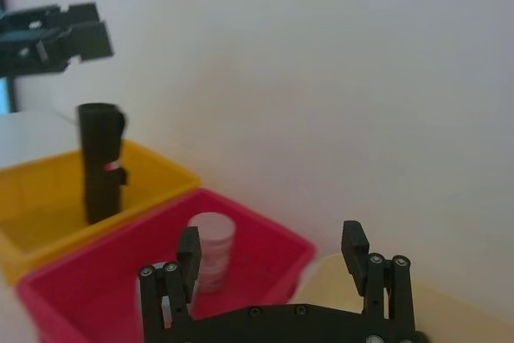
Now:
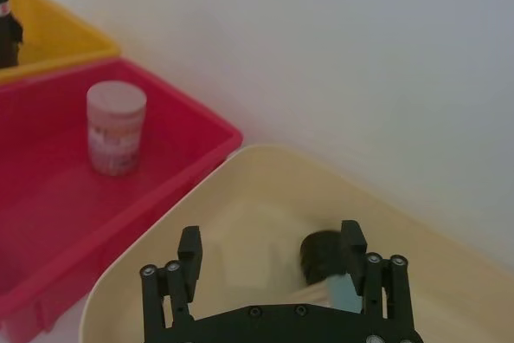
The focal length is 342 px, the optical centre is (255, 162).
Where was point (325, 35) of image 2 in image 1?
[374, 157]
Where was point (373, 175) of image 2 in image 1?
[438, 272]
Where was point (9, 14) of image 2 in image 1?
[120, 167]
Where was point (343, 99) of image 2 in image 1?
[397, 206]
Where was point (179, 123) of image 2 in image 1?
[257, 240]
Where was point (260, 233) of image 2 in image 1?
hidden
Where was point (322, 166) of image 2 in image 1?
hidden
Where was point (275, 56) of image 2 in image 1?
[332, 176]
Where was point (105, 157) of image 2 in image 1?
[201, 278]
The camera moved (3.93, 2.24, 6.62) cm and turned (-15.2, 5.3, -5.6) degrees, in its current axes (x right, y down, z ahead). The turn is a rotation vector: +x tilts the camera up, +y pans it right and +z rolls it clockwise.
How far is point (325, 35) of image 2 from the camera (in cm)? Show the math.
In image 1: (374, 157)
Lens distortion: small
Corrected for the turn = (374, 157) rotated by (15.2, -5.3, 5.6) degrees = (347, 76)
Shift in y = 76 − 35 = 41 px
Pixels from centre = 76 − 162 = -86 px
Depth = (focal length × move down − pixels from centre × move ahead) / shift = (342 × 2.24 − (-86) × 6.62) / 41 = (766.08 − (-569.32)) / 41 = 1335.4 / 41 = 32.6 cm
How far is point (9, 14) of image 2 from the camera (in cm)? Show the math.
In image 1: (120, 167)
Lens distortion: small
Corrected for the turn = (120, 167) rotated by (15.2, -5.3, 5.6) degrees = (81, 56)
Shift in x = 81 − 9 = 72 px
Pixels from centre = 81 − 255 = -174 px
Depth = (focal length × move right − pixels from centre × move ahead) / shift = (342 × 3.93 − (-174) × 6.62) / 72 = (1344.06 − (-1151.88)) / 72 = 2495.94 / 72 = 34.7 cm
